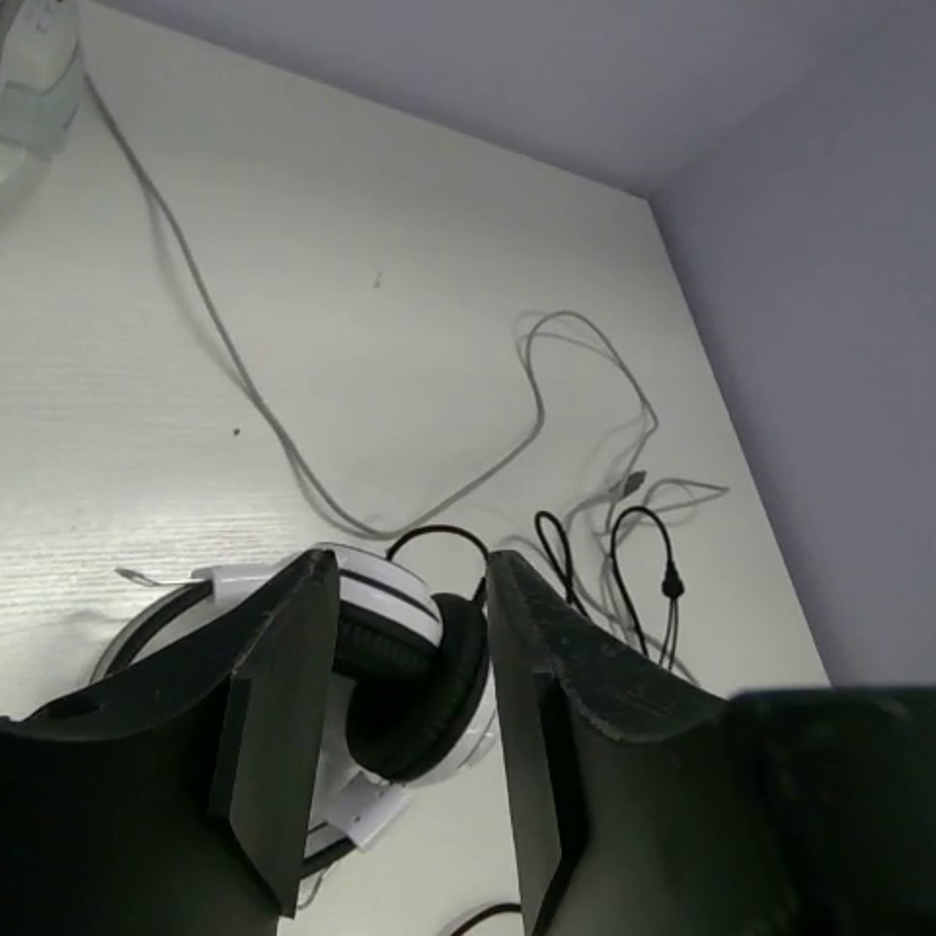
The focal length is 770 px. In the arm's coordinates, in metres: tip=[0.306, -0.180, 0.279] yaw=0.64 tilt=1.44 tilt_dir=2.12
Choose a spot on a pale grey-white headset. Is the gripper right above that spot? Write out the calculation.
Pale grey-white headset: at (10, 73)
Spot straight below the gripper: (70, 758)
Offset right in the image ≈ -0.113 m
Offset up in the image ≈ 0.277 m
Image right, in the arm's axes = (cos(yaw), sin(yaw)) = (cos(0.64), sin(0.64)) = (0.802, 0.597)
Image up, in the arm's axes = (-sin(yaw), cos(yaw)) = (-0.597, 0.802)
Move = offset right × image right + offset up × image up = -0.113 × (0.802, 0.597) + 0.277 × (-0.597, 0.802) = (-0.256, 0.155) m
Goal = tip + move = (0.306, -0.180) + (-0.256, 0.155) = (0.050, -0.025) m
Length of the move = √((-0.256)² + 0.155²) = 0.299 m
Lined up (within 0.02 m)? 0.299 ≥ 0.02, so no
